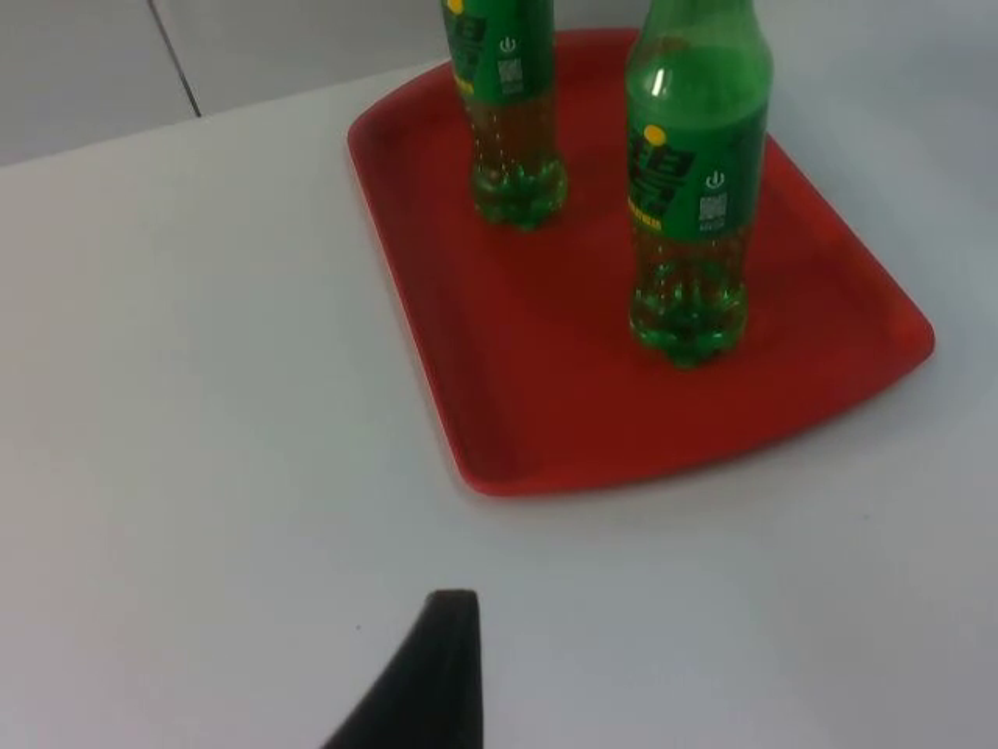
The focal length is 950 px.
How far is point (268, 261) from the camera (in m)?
0.608
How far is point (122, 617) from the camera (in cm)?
45.5
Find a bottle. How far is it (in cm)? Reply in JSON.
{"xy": [702, 61], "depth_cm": 38.2}
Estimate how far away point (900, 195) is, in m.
0.586
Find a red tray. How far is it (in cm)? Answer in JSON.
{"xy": [552, 401], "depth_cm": 50.8}
